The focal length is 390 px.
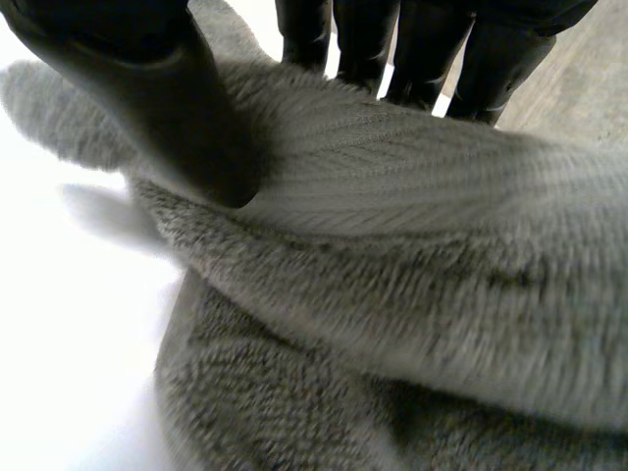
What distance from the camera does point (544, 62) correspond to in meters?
0.60

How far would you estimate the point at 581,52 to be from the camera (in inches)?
22.32

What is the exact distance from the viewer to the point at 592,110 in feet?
1.88

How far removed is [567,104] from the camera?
59.1 cm

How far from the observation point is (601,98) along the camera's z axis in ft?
1.84

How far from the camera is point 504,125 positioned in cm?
65.9

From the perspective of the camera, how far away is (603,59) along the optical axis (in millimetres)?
552

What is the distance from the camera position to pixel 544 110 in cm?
61.4
